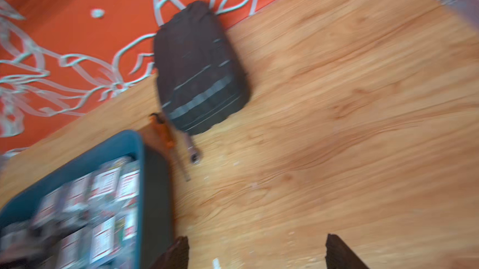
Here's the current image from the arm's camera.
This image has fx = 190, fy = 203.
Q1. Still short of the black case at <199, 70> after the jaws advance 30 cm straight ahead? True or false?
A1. False

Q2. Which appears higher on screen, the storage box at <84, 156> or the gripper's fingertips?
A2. The storage box at <84, 156>

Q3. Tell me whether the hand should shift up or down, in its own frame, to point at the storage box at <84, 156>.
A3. Down

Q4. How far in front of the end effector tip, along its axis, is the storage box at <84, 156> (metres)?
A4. 0.194 m

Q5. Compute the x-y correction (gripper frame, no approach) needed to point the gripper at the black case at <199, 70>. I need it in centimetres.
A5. Left by 9.0 cm, then up by 5.1 cm

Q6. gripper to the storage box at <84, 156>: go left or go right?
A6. Left

